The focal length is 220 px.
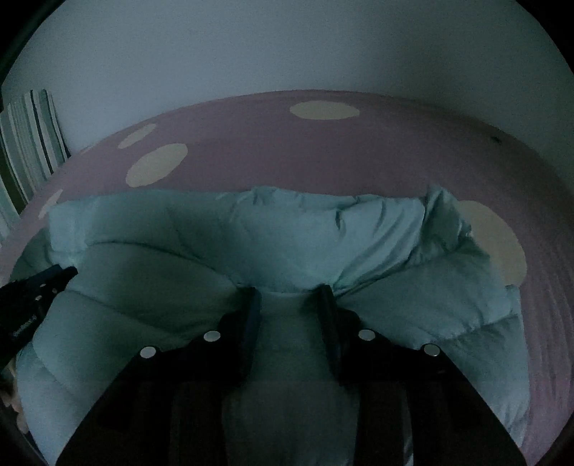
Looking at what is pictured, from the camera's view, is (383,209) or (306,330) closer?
(306,330)

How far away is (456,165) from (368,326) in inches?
8.81

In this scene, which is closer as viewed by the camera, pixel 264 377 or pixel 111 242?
pixel 264 377

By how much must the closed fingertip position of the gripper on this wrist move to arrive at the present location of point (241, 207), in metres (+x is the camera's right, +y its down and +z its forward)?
(-0.029, -0.057, 0.002)

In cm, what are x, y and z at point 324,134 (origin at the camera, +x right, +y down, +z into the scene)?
(4.2, -12.0, 22.6)

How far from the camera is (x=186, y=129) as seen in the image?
28.7 cm

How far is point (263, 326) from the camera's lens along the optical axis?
10.0cm

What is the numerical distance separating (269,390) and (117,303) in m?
0.10

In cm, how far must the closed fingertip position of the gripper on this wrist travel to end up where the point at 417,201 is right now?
11.0

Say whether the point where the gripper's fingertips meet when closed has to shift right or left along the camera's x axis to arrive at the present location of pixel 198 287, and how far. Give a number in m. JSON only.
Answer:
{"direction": "left", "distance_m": 0.050}

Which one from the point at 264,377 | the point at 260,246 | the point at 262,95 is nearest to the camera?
the point at 264,377

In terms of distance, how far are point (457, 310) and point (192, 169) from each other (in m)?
0.25

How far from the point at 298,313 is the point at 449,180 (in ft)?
0.63

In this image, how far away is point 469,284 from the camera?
9.3 centimetres

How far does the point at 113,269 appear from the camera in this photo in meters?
0.12

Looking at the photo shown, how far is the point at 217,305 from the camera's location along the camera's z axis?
10.3cm

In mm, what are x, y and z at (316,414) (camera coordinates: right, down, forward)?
(11, 70, 66)

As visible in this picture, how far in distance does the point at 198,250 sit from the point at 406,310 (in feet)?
0.40

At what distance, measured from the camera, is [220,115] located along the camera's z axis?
30.4cm

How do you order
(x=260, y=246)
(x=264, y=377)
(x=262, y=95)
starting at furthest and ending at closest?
(x=262, y=95)
(x=260, y=246)
(x=264, y=377)

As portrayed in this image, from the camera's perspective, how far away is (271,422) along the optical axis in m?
0.06

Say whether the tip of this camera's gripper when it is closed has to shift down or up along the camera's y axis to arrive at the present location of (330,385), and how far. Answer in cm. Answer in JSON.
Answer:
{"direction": "down", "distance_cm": 2.4}

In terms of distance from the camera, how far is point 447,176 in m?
0.17

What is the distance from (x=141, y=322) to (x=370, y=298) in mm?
124

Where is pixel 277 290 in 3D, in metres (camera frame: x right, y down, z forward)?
(-0.006, 0.027, 0.113)

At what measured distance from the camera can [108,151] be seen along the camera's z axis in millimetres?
325

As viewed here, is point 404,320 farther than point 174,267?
No
